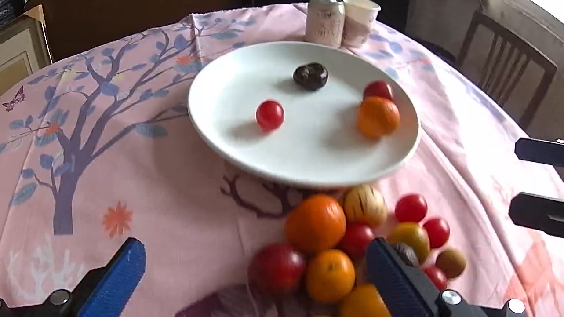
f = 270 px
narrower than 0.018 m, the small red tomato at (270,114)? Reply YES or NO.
NO
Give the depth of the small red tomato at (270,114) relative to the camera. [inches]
10.4 in
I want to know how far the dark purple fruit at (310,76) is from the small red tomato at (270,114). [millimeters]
99 mm
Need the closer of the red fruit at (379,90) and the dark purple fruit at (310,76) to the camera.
the red fruit
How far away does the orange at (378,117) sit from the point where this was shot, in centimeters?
24.7 cm
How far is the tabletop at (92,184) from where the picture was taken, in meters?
0.240 m
